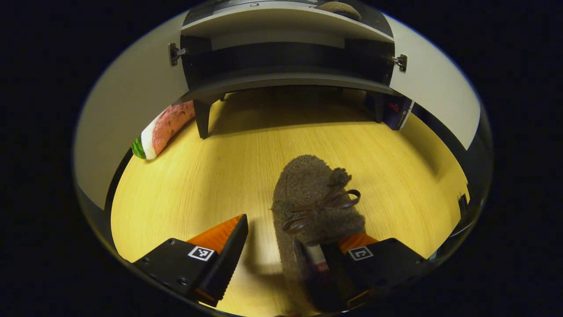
Query: how far away is the cabinet at (286,81) from the camera in this shot
Use cm. Round it. Leave out the unit.
Result: 22
Query: is the wooden floor at (197,175) further away than 53 cm from cam
Result: No
Query: From where the camera stands, is the point at (192,116) or the dark box at (396,112) closer?
Result: dark box at (396,112)
Query: What is the true 3D distance from the wooden floor at (197,175) to the dark box at (396,112) in cm? Round it. Leave out the unit.
Result: 49
Query: Can you estimate how far the point at (373,197) is from the point at (231,170) in cm? Round it. Leave out the unit.
Result: 24
Query: distance camera the point at (373,197)
Use cm. Round it. Leave out the unit.
Result: 18
Query: Is the point at (340,84) farther from the camera than the point at (385,206), or is it the other way around?
Result: point at (340,84)
Query: Tell me if the point at (288,126) is nearer to the camera than 20 cm.
Result: No
